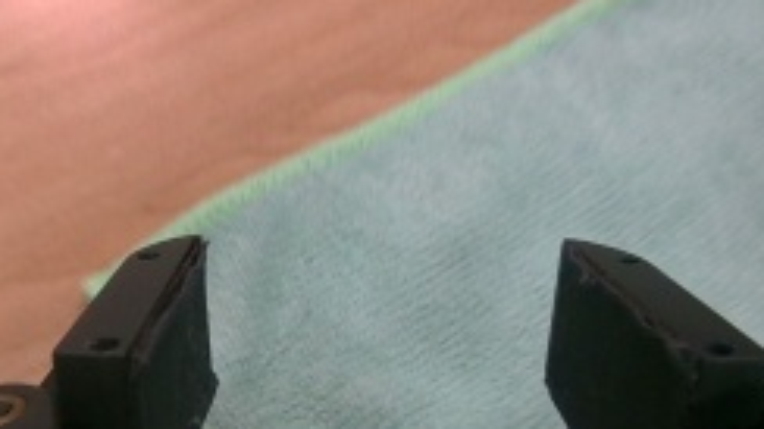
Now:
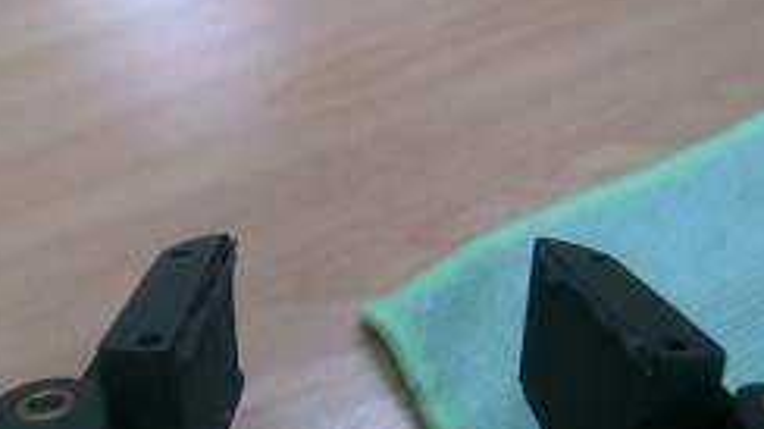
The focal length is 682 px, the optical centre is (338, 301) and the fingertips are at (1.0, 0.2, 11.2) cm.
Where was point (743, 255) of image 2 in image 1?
[460, 195]
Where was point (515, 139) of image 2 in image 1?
[258, 92]
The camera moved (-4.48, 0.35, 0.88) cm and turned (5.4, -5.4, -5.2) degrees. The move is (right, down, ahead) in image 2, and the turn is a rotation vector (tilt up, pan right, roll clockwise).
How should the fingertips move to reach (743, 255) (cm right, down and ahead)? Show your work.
Same point in image 1: (460, 195)
Lens distortion: small
Corrected for the turn = (460, 195) rotated by (-5.4, 5.4, 5.2) degrees = (533, 273)
Disparity in x = 533 - 743 = -210 px
Pixels from centre = 533 - 338 = 195 px
Depth = (focal length * move right - pixels from centre * move ahead) / disparity = (682 * (-4.48) - 195 * 0.88) / (-210) = (-3055.36 - 171.6) / (-210) = -3226.96 / (-210) = 15.4 cm
Right of the camera = (x - centre x) * depth / focal length = (743 - 338) * 15.4 / 682 = 9.1 cm
Down from the camera = (y - centre y) * depth / focal length = (255 - 301) * 15.4 / 682 = -1.0 cm
Offset = (right, down, depth) - fingertips = (9.1, -1.0, 15.4) - (1.0, 0.2, 11.2) = (8.1, -1.2, 4.2) cm
Would closing now pinch that exact spot? no
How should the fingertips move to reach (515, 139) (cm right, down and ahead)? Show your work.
Same point in image 1: (258, 92)
Lens distortion: small
Corrected for the turn = (258, 92) rotated by (-5.4, 5.4, 5.2) degrees = (340, 158)
Disparity in x = 340 - 515 = -175 px
Pixels from centre = 340 - 338 = 2 px
Depth = (focal length * move right - pixels from centre * move ahead) / disparity = (682 * (-4.48) - 2 * 0.88) / (-175) = (-3055.36 - 1.76) / (-175) = -3057.12 / (-175) = 17.5 cm
Right of the camera = (x - centre x) * depth / focal length = (515 - 338) * 17.5 / 682 = 4.5 cm
Down from the camera = (y - centre y) * depth / focal length = (139 - 301) * 17.5 / 682 = -4.2 cm
Offset = (right, down, depth) - fingertips = (4.5, -4.2, 17.5) - (1.0, 0.2, 11.2) = (3.5, -4.4, 6.3) cm
Would closing now pinch that exact spot? no
